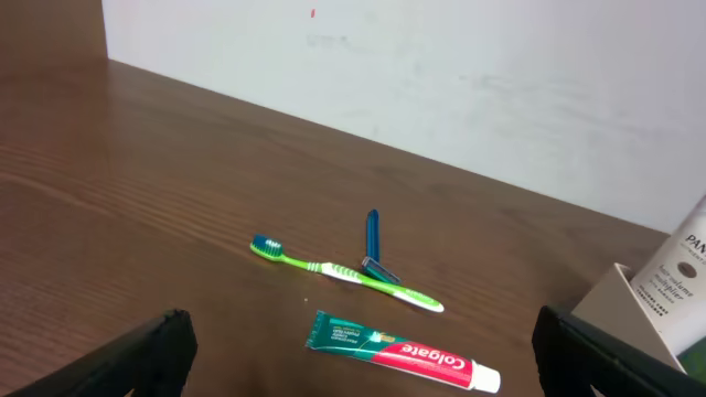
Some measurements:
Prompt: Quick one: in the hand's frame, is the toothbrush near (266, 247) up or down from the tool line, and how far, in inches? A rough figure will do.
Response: Shift 4 inches down.

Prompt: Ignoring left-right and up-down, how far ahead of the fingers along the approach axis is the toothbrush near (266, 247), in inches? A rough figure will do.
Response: Something like 8 inches.

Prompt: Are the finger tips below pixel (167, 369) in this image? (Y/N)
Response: N.

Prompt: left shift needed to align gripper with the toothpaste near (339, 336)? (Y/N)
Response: Y

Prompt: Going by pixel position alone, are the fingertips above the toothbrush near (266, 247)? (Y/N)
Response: N.

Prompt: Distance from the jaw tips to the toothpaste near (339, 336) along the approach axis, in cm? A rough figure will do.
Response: 12 centimeters more.

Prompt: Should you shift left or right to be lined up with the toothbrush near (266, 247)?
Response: It's left for the toothbrush near (266, 247).

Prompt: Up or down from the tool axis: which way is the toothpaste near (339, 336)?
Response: Move down.

